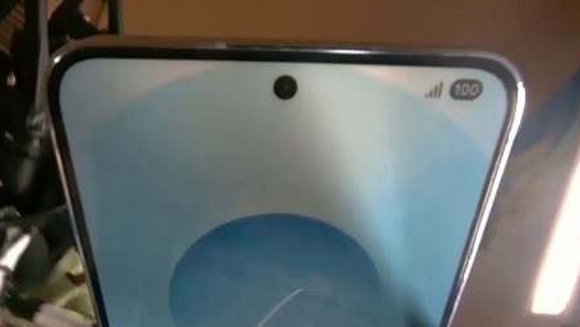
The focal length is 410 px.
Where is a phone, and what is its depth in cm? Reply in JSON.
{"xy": [279, 173], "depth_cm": 6.4}
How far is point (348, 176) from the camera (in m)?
0.065
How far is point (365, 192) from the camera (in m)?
0.066
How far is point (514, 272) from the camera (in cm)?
243.1
